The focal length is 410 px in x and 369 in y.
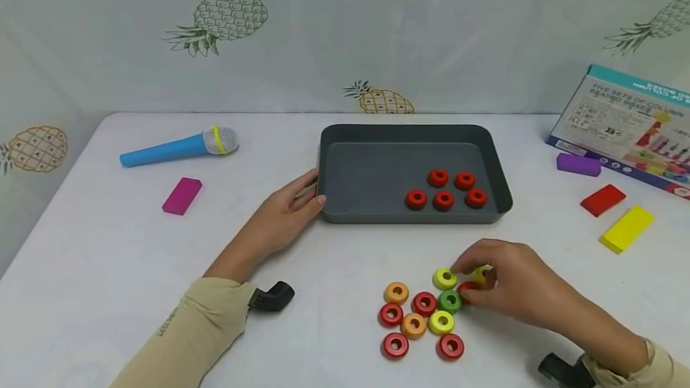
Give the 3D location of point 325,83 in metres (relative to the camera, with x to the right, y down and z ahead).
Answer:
(-0.033, -0.199, 0.643)

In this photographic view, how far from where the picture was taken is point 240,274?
0.481 metres

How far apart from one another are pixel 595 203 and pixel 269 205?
463 mm

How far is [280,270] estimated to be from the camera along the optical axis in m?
0.543

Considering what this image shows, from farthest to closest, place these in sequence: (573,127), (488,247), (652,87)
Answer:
(573,127)
(652,87)
(488,247)

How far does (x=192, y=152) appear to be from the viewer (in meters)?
0.632

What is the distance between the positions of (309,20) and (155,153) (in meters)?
0.329

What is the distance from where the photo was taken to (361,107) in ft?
2.287

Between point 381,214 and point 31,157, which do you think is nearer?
point 381,214

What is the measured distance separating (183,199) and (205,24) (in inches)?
10.72

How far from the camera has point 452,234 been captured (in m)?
0.571

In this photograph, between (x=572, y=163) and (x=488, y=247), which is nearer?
(x=488, y=247)

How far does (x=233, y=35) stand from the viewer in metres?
0.546

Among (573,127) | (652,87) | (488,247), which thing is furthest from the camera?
(573,127)

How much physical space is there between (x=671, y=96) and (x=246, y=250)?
22.57 inches

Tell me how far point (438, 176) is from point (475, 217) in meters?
0.083

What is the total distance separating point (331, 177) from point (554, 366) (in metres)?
0.376

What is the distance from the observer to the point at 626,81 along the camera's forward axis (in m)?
0.519

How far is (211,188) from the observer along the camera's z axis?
61.0cm

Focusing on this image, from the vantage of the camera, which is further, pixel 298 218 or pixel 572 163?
pixel 572 163

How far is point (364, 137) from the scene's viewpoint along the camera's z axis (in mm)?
650

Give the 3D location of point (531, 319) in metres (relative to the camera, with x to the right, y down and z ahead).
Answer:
(0.181, 0.133, 0.407)

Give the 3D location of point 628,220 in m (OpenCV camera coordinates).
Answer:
(0.400, 0.042, 0.568)
